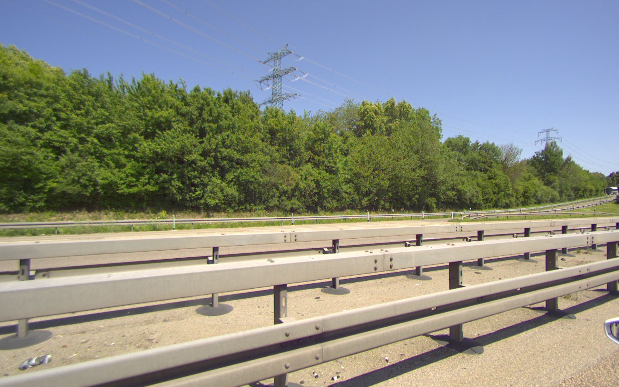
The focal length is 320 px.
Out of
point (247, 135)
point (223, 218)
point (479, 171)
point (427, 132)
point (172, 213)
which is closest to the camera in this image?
point (172, 213)

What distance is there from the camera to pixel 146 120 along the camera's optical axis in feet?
86.3

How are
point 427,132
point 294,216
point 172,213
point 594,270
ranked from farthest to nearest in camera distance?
point 427,132
point 294,216
point 172,213
point 594,270

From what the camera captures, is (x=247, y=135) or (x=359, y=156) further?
(x=359, y=156)

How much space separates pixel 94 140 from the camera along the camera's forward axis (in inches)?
962

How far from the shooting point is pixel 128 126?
25.7m

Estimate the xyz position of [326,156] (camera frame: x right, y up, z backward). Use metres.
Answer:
(1.79, 4.60, -39.00)

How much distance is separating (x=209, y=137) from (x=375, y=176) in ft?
71.3

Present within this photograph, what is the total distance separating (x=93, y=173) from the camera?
77.4 feet

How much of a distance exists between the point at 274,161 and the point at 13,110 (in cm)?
2158

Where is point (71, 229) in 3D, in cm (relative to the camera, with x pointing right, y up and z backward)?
(-470, -63, -620)

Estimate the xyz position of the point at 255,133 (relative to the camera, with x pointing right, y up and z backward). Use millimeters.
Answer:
(-5969, 6413, -33716)

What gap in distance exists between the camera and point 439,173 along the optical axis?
5134cm

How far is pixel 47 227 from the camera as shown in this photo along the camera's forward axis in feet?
19.6

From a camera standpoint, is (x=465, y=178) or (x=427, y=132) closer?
(x=427, y=132)

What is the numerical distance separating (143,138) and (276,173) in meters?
13.0

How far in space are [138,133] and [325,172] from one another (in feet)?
64.6

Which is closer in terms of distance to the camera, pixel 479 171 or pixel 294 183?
pixel 294 183

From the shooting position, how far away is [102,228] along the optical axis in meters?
21.1

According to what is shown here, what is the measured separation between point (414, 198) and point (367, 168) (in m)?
12.4

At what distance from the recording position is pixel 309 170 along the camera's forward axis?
36.8 metres

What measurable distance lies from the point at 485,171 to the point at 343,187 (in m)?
41.8

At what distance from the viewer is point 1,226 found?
5718mm
